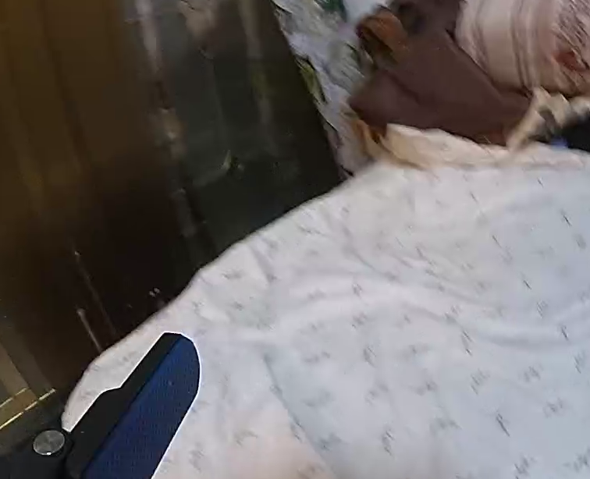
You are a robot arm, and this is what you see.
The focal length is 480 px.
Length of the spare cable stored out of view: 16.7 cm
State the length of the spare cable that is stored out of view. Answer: The spare cable is 16.7 cm long.
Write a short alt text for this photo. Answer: Gripper over a patterned white cloth
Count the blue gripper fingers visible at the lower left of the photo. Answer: One
Let me check the distance from the white sheet at x=406, y=314 to the surface at x=496, y=242. Roughly is fine. Answer: approx. 178 mm
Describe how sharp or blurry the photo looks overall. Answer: Somewhat blurry and soft
